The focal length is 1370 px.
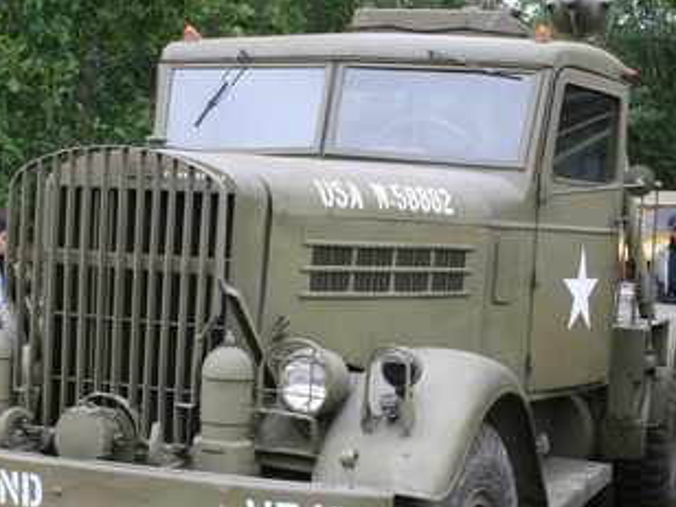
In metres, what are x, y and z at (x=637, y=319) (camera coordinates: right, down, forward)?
(1.50, 0.33, 6.91)

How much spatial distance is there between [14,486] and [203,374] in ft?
2.12

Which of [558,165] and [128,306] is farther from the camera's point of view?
[558,165]

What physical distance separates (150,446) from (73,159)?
3.21ft

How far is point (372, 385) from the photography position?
410 cm

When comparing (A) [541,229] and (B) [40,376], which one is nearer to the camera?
(B) [40,376]

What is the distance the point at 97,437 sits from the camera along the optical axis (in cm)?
399

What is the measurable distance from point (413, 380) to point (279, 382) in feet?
1.34

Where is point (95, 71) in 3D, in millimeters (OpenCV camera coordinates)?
(-2349, -1761, 13248)

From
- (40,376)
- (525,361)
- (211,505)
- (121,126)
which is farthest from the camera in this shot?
(121,126)

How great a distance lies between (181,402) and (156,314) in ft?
0.94

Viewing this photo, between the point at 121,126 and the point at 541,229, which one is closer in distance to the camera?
the point at 541,229

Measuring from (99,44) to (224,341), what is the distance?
9995 mm

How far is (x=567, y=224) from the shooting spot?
5747mm

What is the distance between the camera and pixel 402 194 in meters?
4.79

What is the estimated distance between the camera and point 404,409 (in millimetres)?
3890

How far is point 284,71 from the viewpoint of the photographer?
18.4 ft

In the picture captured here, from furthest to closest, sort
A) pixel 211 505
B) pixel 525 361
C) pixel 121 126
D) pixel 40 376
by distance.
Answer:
pixel 121 126 > pixel 525 361 > pixel 40 376 > pixel 211 505

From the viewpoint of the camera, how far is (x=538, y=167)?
544 centimetres

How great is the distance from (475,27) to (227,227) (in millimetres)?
2460

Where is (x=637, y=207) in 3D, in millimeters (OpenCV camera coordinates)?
(1527, -232, 7046)

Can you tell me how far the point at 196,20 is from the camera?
1378cm

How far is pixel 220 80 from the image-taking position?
5736 mm
